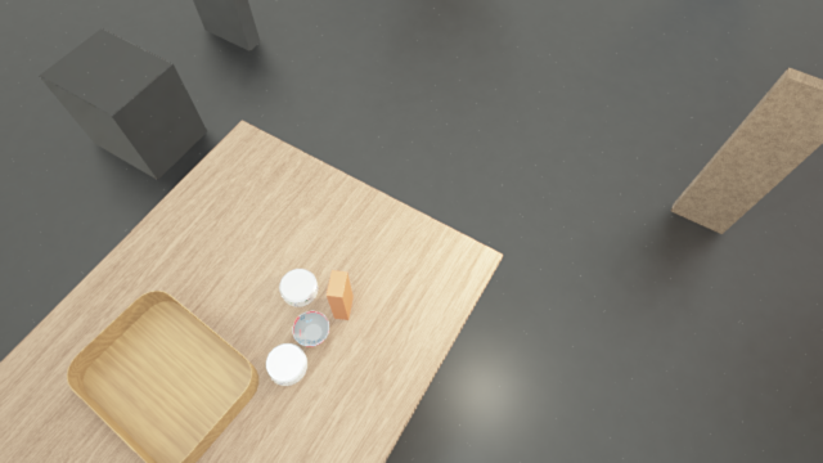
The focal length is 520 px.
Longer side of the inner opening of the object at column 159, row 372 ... 330 mm
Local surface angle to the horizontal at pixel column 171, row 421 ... 0 deg
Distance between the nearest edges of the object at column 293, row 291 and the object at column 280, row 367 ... 94 mm
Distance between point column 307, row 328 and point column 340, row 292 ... 164 mm
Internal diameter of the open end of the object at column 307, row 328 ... 78 mm
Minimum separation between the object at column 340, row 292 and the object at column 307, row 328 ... 16 mm
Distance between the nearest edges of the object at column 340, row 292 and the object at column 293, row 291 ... 50 mm
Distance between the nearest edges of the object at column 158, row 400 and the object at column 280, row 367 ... 22 mm
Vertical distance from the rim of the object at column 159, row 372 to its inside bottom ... 59 mm
